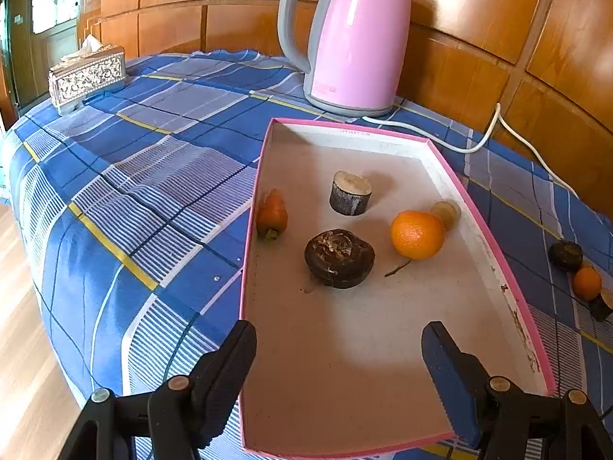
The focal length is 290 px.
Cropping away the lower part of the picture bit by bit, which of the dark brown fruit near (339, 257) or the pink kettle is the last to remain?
the pink kettle

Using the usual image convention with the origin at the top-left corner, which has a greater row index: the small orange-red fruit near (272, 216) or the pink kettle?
the small orange-red fruit

